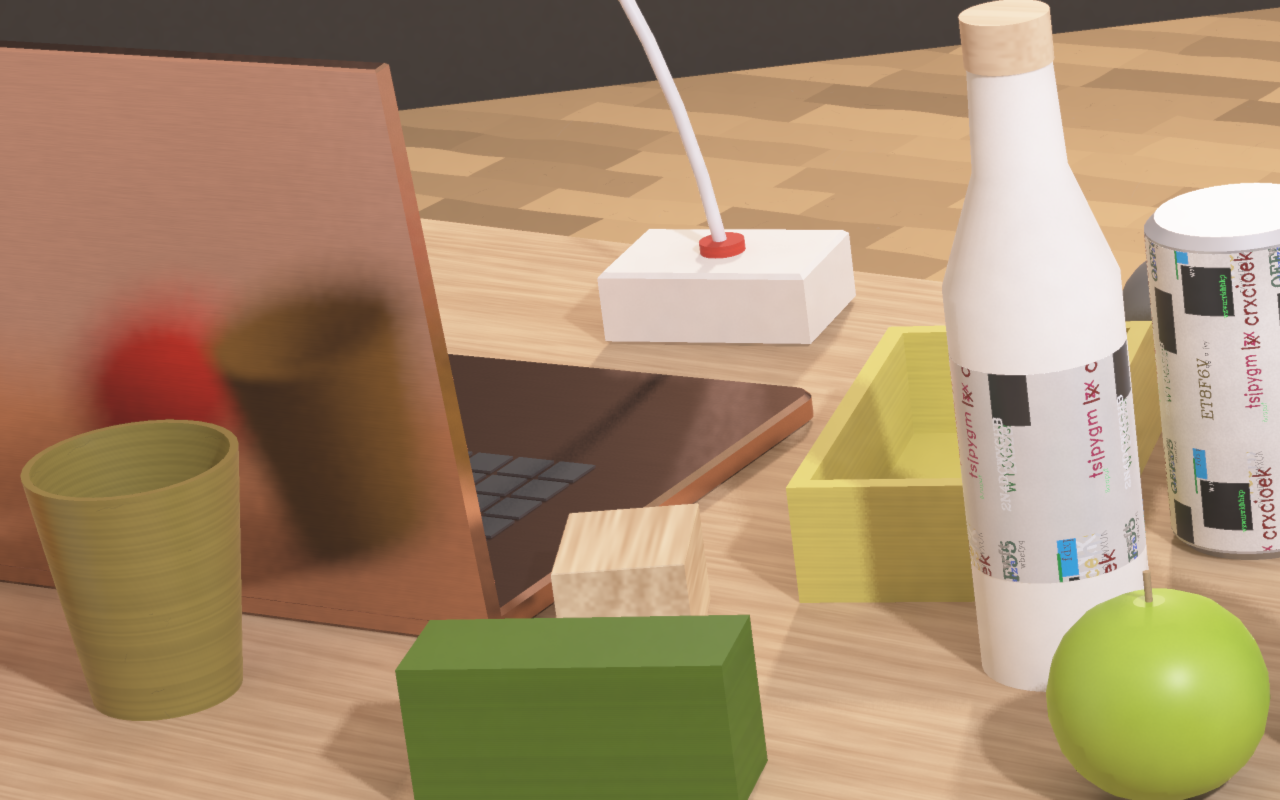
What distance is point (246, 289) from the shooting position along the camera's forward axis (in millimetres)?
1787

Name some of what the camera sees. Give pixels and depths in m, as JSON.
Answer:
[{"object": "block", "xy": [583, 709], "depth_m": 1.645}]

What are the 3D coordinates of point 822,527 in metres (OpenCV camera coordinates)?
(0.065, 0.045, 1.794)

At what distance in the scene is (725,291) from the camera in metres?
2.066

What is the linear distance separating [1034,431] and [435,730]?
0.728 feet

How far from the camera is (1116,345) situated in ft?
5.505

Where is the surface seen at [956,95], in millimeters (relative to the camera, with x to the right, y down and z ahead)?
(292, -281, 4648)

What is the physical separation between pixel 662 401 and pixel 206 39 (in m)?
2.864

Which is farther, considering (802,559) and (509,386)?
(509,386)

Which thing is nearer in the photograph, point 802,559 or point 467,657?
point 467,657

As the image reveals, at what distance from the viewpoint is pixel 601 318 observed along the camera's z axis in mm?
2129

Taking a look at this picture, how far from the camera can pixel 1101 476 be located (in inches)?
66.27

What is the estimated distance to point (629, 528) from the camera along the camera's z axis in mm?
1793

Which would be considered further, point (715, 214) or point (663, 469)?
point (715, 214)

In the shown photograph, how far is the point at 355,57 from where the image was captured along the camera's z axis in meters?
4.806

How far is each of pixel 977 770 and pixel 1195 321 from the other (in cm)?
20.4

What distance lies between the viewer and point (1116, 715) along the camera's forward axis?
1581 millimetres

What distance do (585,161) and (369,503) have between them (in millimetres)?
2806
